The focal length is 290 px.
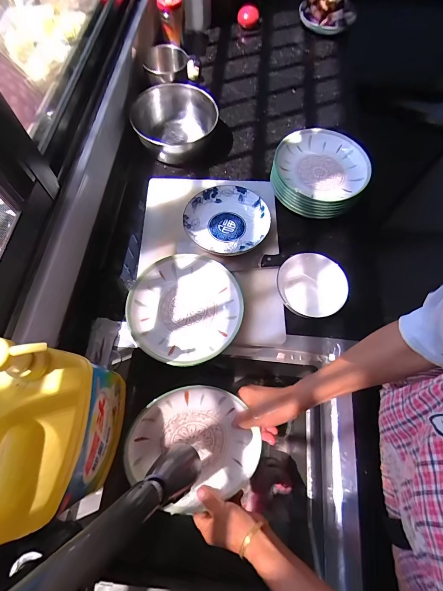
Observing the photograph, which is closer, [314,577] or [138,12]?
[314,577]

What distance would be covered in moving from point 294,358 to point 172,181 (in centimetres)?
49.0

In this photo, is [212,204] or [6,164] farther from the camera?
[212,204]

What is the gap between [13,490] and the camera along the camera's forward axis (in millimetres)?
271

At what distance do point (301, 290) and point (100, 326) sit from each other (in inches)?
15.99

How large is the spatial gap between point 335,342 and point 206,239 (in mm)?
330

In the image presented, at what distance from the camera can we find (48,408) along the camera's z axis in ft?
0.969

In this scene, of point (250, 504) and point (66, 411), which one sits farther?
point (250, 504)

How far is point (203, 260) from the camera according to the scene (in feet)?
1.860

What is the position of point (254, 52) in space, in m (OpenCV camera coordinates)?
(0.110, -0.809, 0.982)

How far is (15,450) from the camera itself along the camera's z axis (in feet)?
0.929

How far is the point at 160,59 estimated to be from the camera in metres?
0.735

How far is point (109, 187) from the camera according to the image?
0.771 meters

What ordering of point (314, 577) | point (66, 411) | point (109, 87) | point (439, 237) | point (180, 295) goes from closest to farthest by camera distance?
point (66, 411), point (314, 577), point (180, 295), point (109, 87), point (439, 237)

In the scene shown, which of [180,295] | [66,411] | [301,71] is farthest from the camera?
[301,71]

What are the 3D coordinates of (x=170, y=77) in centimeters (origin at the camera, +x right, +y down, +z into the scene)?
(-13.1, -55.4, 75.0)

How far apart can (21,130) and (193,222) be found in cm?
32.3

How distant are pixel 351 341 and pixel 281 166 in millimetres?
402

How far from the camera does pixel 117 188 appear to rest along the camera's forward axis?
2.532 ft

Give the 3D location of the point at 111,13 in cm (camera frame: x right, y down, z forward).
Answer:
(-25.7, -65.9, 68.9)

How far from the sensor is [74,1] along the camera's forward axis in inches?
30.94

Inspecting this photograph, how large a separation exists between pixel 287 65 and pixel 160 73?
0.466 m

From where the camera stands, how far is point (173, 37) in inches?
34.25
